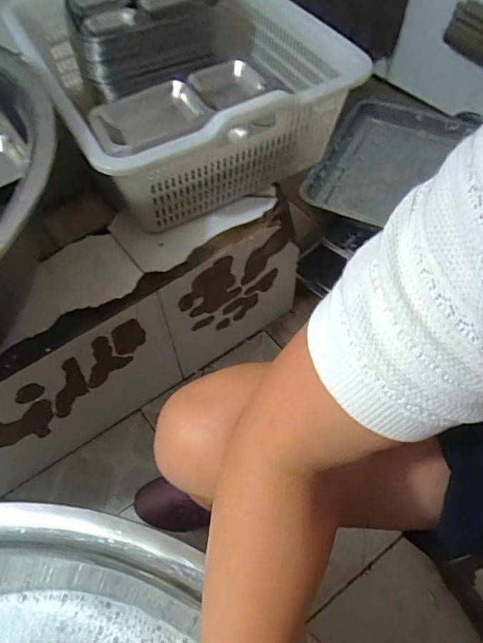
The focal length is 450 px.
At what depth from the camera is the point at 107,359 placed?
0.671 meters

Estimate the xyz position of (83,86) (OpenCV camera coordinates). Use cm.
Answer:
(-29.2, -43.2, 83.0)

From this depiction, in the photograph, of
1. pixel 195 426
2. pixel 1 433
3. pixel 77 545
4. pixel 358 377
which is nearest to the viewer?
pixel 358 377

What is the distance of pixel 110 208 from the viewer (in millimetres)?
1033

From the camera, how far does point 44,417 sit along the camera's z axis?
0.672 meters

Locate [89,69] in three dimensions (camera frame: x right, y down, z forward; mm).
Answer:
(-236, -390, 699)

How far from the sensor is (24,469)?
0.752 meters

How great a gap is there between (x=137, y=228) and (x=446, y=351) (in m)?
0.552

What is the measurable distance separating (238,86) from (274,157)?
0.421ft

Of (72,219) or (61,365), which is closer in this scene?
(61,365)

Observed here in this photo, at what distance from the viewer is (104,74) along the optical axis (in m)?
0.697

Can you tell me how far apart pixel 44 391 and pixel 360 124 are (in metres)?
0.828

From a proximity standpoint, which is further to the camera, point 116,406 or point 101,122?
point 116,406

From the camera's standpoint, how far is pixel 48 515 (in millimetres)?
372

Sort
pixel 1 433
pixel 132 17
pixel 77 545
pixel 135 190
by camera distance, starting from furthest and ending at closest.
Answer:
pixel 132 17 → pixel 1 433 → pixel 135 190 → pixel 77 545

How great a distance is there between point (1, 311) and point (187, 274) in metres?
0.251

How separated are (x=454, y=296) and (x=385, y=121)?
3.133 feet

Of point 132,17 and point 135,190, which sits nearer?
point 135,190

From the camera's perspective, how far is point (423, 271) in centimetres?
18.0

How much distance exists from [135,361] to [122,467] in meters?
0.196

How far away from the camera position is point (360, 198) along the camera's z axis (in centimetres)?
90.8

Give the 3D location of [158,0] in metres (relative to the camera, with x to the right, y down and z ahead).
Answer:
(-0.139, -0.531, 0.754)

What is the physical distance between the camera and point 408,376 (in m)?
0.194
